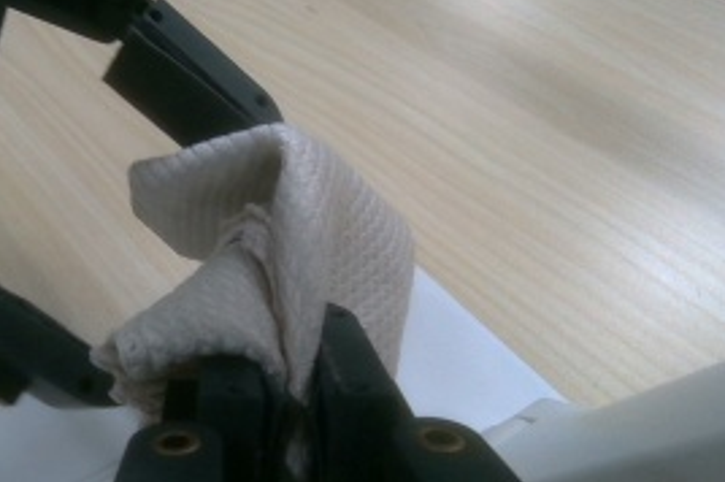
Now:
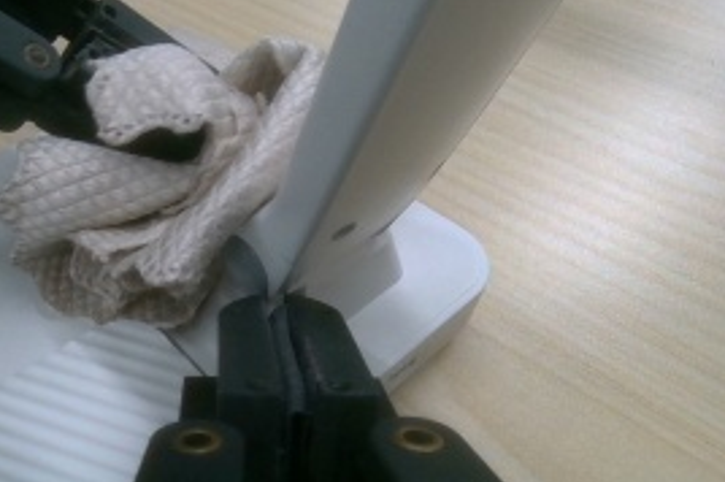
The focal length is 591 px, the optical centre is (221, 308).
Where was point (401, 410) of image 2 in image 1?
out of view
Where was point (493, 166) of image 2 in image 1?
[638, 350]
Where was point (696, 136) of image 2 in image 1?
out of view
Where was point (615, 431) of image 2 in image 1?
out of view
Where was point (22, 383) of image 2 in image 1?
out of view
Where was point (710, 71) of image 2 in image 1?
out of view
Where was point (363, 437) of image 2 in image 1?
on the gripper
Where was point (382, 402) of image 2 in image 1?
on the gripper
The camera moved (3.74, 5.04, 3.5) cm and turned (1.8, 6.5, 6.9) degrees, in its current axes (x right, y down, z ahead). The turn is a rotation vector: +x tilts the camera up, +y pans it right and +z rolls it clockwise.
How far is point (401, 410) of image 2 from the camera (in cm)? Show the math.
Same point in image 1: out of view, so can't triangulate
Depth by eye: about 13.1 cm
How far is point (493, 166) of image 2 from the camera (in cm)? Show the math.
Same point in image 1: (638, 350)
Lens distortion: small
With the camera's turn undone = (638, 350) rotated by (-1.8, -6.5, -6.9) degrees = (548, 322)
Disparity in y = 322 - 166 = 156 px
Pixels from centre = 322 - 308 = 14 px
Depth = (focal length * move down - pixels from centre * move ahead) / disparity = (591 * 5.04 - 14 * 3.5) / 156 = (2978.64 - 49) / 156 = 2929.64 / 156 = 18.8 cm
